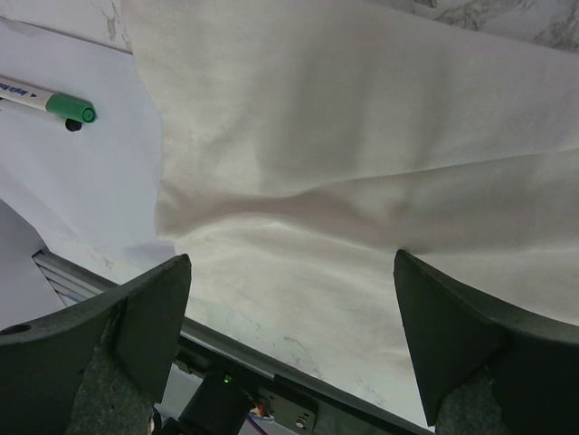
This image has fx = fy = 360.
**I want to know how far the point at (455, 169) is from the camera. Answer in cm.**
Close to 14.0 centimetres.

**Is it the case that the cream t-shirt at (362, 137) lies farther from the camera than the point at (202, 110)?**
no

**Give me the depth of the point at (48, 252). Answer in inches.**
Maybe 18.1 inches.

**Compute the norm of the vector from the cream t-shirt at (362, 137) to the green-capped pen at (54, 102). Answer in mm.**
Best guess: 199 millimetres.

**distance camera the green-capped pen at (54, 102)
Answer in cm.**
It's about 22.3 centimetres away.

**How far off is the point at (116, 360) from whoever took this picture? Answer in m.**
0.088 metres, roughly.

